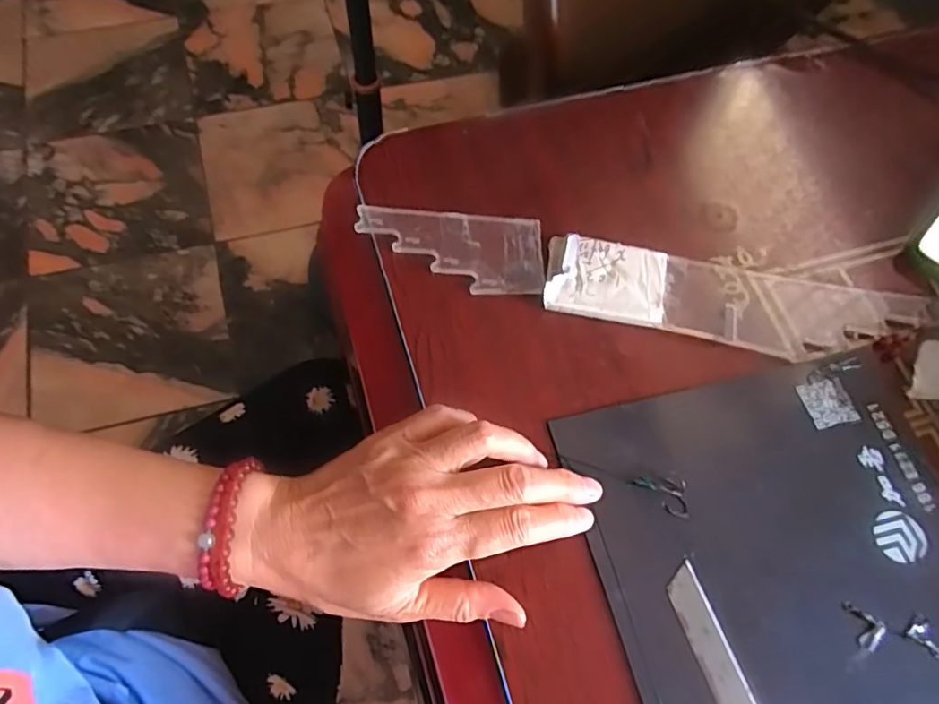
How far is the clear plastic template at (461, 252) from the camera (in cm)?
37.4
